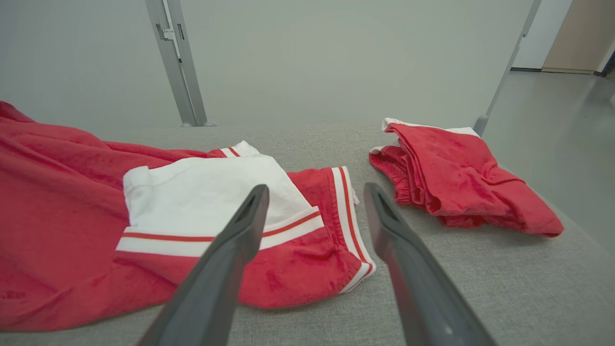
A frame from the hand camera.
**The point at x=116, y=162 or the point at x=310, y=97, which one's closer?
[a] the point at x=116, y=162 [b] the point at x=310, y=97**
[a] the point at x=116, y=162

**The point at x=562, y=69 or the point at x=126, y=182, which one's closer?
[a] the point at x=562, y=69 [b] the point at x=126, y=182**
[b] the point at x=126, y=182

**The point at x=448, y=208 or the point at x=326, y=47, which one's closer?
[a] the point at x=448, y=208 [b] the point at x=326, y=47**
[a] the point at x=448, y=208

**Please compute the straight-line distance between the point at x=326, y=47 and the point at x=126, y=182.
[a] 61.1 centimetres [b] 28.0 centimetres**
[a] 61.1 centimetres

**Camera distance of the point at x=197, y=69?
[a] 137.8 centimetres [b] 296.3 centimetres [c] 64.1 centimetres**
[c] 64.1 centimetres

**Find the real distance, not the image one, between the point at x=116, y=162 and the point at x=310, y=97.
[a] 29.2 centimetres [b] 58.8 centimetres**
[b] 58.8 centimetres

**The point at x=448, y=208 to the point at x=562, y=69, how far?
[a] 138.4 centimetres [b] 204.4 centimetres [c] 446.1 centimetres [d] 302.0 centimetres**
[c] 446.1 centimetres

